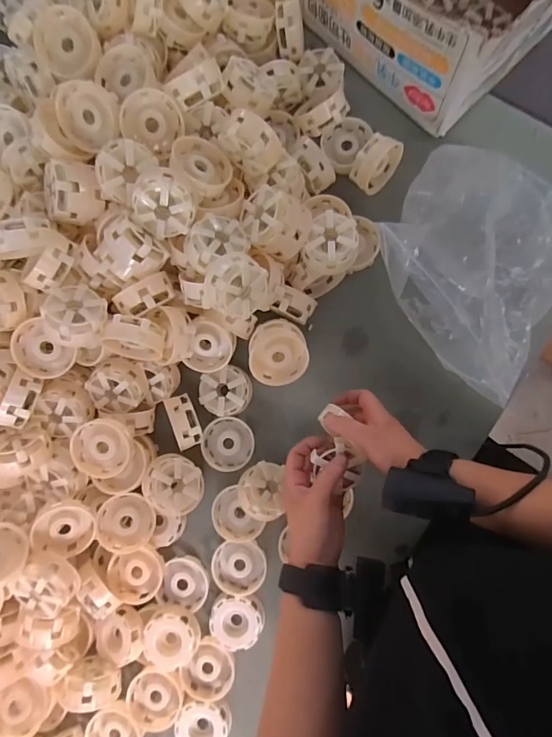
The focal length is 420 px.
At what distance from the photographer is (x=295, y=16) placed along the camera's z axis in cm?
53.1

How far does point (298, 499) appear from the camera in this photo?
0.417 metres

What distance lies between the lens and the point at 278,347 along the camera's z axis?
1.598 feet

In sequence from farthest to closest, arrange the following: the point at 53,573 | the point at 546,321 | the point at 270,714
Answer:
1. the point at 546,321
2. the point at 53,573
3. the point at 270,714

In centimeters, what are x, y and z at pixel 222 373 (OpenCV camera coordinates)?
(-6.8, 0.6, 53.7)

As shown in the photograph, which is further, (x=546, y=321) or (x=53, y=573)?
(x=546, y=321)

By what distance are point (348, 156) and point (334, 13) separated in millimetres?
165

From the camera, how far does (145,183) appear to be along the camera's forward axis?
433 millimetres

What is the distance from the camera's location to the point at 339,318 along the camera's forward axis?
554 mm

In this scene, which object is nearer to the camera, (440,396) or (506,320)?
(506,320)

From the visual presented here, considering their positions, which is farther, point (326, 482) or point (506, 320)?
point (506, 320)

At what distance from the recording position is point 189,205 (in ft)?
1.450

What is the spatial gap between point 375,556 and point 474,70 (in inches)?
22.64

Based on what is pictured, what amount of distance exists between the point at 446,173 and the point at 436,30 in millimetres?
143

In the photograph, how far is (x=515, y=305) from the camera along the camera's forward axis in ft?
1.603

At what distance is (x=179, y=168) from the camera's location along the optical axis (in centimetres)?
44.9

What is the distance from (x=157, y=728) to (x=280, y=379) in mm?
455

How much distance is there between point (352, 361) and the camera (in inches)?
22.04

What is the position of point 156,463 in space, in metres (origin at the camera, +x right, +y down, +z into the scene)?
(-0.142, 0.113, 0.502)

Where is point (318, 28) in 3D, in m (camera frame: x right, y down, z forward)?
(0.058, -0.457, 0.569)

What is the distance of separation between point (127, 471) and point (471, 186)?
0.539m

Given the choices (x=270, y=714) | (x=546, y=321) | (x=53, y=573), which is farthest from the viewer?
(x=546, y=321)

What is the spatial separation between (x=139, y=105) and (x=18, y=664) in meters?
0.631
